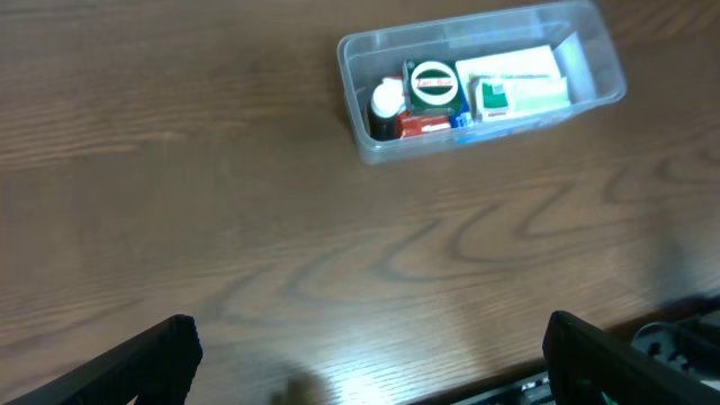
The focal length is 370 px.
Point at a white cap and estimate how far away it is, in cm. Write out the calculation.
Pixel: (388, 100)
Edges: (388, 82), (388, 117)
Size in pixels = 117 - 82 = 35 px
Physical size ≈ 3.4 cm
Distance from the camera = focal length * physical size / size in pixels = 370 * 3.4 / 35 = 35.9 cm
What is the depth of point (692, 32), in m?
0.564
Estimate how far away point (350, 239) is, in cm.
45.3
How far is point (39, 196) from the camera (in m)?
0.427
